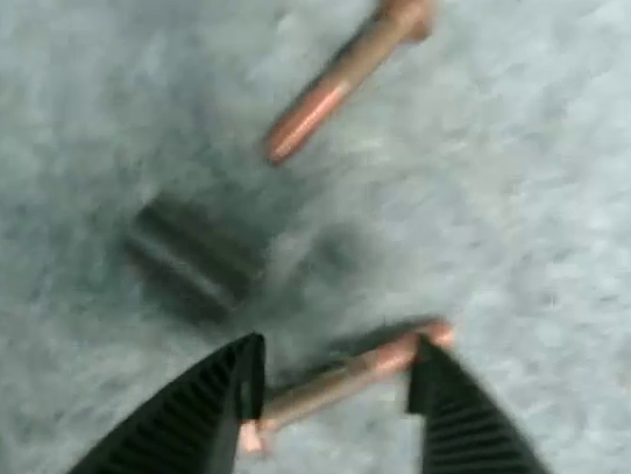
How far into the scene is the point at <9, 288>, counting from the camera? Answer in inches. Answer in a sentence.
From the lens, the point at <9, 288> is about 5.1in away.
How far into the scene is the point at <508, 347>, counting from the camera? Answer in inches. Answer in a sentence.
From the lens, the point at <508, 347> is about 6.6in away.
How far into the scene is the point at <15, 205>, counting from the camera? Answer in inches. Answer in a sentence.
From the lens, the point at <15, 205> is about 5.2in away.
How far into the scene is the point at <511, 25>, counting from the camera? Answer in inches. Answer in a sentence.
From the lens, the point at <511, 25> is about 7.6in away.
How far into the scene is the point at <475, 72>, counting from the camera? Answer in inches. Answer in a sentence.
From the lens, the point at <475, 72> is about 7.2in away.
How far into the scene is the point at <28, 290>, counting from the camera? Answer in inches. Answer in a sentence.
From the lens, the point at <28, 290> is about 5.1in away.
